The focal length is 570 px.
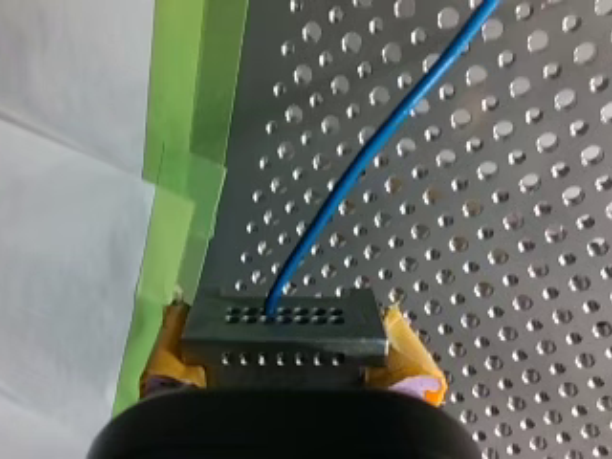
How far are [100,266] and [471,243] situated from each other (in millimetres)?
237

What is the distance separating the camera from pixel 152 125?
1.068ft

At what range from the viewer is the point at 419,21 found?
0.27 m

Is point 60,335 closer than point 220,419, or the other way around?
point 220,419

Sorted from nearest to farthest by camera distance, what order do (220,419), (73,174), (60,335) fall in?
(220,419)
(73,174)
(60,335)

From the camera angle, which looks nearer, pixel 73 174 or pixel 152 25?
pixel 152 25

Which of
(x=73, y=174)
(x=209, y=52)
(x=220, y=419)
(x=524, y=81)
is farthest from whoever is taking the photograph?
(x=73, y=174)

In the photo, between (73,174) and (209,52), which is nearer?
(209,52)

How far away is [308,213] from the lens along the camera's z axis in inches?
12.56

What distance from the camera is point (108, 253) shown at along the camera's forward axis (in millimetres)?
372

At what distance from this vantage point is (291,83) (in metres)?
0.29

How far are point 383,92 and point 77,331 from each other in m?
0.28

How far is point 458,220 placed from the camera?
0.976ft

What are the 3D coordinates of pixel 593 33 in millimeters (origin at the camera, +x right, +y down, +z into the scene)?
(121, -82, 252)

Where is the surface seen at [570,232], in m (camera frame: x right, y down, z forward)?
(0.127, 0.002, 0.285)

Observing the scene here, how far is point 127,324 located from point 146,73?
0.562 feet

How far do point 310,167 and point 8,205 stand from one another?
22.1 centimetres

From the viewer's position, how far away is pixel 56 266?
1.294ft

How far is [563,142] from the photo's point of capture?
27.1cm

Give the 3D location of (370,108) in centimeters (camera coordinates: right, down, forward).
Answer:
(3.2, -6.0, 28.9)

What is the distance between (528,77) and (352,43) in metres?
0.08

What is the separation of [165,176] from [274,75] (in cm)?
9.1

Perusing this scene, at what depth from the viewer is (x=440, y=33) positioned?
26.8 cm
